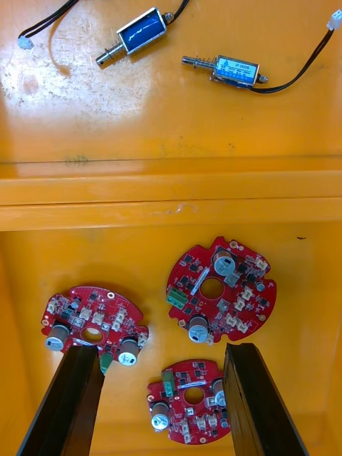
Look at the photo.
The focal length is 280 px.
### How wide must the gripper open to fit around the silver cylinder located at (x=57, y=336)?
About 14 mm, judging by the image.

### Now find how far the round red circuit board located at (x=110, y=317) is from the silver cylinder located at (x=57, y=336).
Approximately 47 mm.

